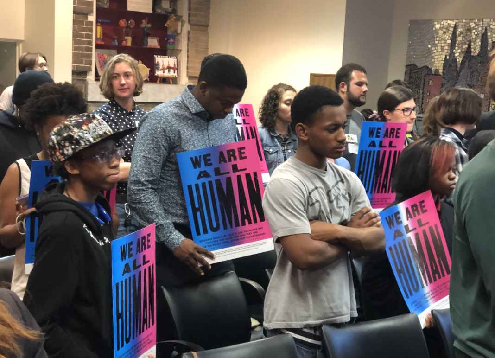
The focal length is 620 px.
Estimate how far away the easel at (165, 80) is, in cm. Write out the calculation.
Opposite edges: (156, 79), (177, 81)
Real size ≈ 32.8 cm
Size in pixels = √((177 - 156)² + (81 - 79)²) = 21 px
Distance from the camera = focal length × real size / size in pixels = 620 × 32.8 / 21 = 968.4 cm
